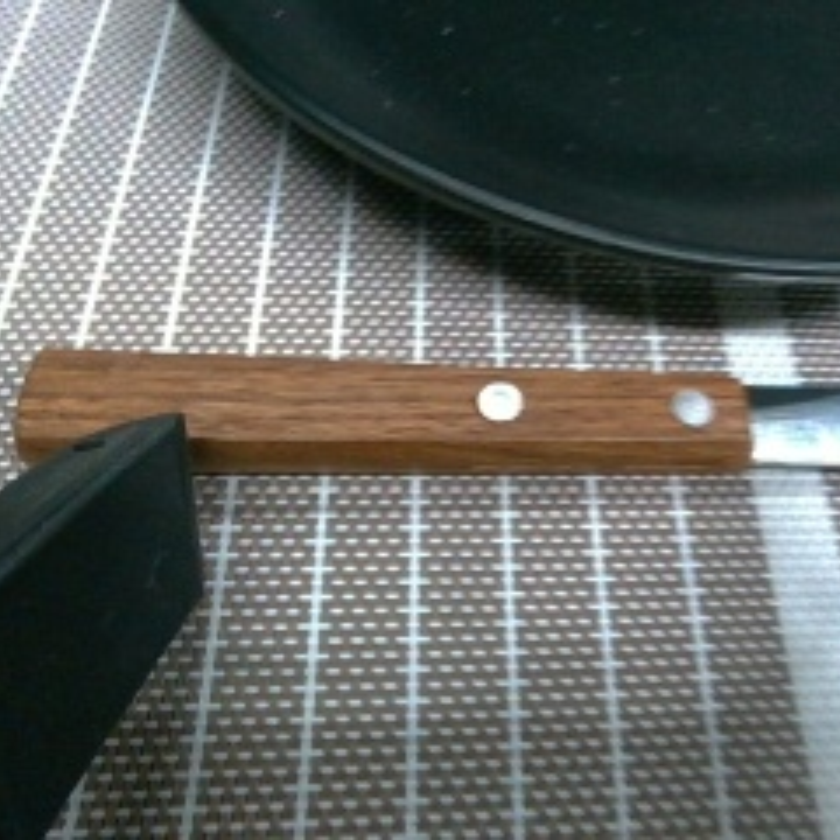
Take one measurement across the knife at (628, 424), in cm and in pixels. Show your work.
Physical size ~ 1.4 cm
Edge pixels: (627, 469), (630, 371)
Size in pixels = sqrt((630 - 627)**2 + (469 - 371)**2) = 98 px
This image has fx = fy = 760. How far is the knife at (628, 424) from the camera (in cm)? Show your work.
Distance = focal length * physical size / size in pixels = 760 * 1.4 / 98 = 10.9 cm
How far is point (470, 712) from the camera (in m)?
0.096
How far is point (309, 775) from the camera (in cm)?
9.1
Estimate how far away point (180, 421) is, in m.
0.080
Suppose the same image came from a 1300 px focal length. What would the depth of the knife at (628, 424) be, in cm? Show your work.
Distance = focal length * physical size / size in pixels = 1300 * 1.4 / 98 = 18.6 cm
